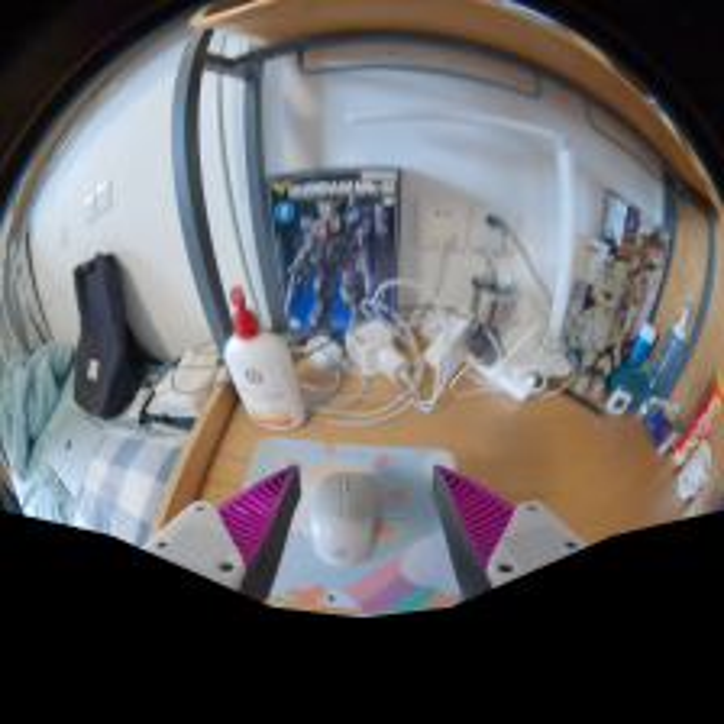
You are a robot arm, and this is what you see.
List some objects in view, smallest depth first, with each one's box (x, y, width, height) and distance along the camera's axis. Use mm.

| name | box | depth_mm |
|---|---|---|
| blue mouse pad | [246, 436, 216, 178] | 229 |
| white computer mouse | [310, 472, 68, 94] | 252 |
| white pump bottle | [223, 288, 81, 142] | 293 |
| white power strip | [475, 362, 62, 39] | 375 |
| Gundam model box | [268, 168, 133, 171] | 377 |
| white power adapter | [423, 317, 49, 68] | 382 |
| white power adapter | [346, 320, 48, 55] | 424 |
| white desk lamp | [346, 110, 229, 268] | 433 |
| white power adapter | [304, 336, 39, 32] | 470 |

